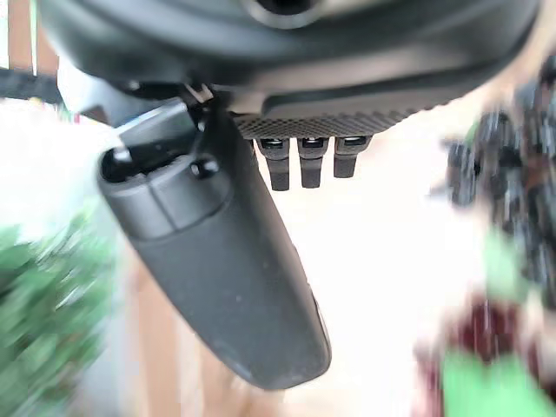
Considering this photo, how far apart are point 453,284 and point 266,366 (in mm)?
184

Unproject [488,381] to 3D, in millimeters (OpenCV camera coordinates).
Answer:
(136, 106, 163)

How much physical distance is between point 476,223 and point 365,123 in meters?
0.167

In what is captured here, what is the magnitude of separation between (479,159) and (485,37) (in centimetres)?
17.6

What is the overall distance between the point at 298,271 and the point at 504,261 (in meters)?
0.186

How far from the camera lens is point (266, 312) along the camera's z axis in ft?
0.238

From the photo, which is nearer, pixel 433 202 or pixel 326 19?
pixel 326 19

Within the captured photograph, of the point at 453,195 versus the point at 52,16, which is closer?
the point at 52,16

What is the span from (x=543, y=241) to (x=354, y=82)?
181 mm

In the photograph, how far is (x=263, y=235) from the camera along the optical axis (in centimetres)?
6.6

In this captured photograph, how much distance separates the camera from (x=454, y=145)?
0.630 feet

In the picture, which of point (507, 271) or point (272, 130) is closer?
point (272, 130)

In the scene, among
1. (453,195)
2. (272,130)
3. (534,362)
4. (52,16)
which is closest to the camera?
(52,16)

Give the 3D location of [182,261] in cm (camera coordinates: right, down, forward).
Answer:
(-2.2, 1.1, 6.1)

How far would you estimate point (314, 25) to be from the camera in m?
0.041

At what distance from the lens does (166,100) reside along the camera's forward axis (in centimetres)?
5.3

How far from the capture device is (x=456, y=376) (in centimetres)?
18.4

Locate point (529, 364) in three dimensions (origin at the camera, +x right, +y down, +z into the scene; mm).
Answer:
(152, 89, 152)

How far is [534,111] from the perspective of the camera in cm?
15.0

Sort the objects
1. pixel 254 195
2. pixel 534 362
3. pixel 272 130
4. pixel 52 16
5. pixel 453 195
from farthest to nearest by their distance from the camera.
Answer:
pixel 453 195 > pixel 534 362 > pixel 272 130 > pixel 254 195 > pixel 52 16

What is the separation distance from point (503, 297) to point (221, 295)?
21.2 centimetres

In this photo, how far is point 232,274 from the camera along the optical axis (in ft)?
0.211

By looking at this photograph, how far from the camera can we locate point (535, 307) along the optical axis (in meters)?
0.167
